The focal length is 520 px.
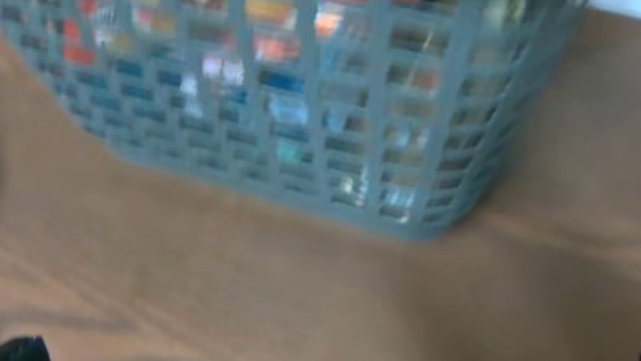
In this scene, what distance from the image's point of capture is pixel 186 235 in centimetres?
42.3

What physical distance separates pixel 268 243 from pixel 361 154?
5.16 inches

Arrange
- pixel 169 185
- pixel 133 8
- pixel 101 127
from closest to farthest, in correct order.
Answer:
1. pixel 133 8
2. pixel 101 127
3. pixel 169 185

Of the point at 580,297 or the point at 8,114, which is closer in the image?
the point at 580,297

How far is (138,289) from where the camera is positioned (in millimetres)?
396

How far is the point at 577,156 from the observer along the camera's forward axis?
18.01 inches

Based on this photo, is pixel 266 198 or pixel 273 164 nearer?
pixel 273 164

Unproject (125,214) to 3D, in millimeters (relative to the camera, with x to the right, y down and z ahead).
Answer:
(-160, 28, 437)

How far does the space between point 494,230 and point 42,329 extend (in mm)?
348

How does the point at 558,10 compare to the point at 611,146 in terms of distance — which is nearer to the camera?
the point at 558,10

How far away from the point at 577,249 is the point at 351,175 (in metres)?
0.198

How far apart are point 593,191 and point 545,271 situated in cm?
9.8

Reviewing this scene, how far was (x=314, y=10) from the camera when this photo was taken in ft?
0.765

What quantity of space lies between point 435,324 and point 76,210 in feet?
0.998

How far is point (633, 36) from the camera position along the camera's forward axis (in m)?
0.559

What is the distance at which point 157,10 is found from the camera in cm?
27.4

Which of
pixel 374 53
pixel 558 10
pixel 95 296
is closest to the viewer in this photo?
pixel 558 10

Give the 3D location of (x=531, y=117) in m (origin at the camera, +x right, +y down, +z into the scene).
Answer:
(0.202, -0.060, 0.487)

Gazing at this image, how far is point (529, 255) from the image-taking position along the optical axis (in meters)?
0.398

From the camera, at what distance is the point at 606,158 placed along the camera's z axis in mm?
455

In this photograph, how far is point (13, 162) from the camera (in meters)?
0.476

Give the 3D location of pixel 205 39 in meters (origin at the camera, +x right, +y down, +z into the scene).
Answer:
(-0.060, -0.074, 0.280)

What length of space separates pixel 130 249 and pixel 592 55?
494 millimetres
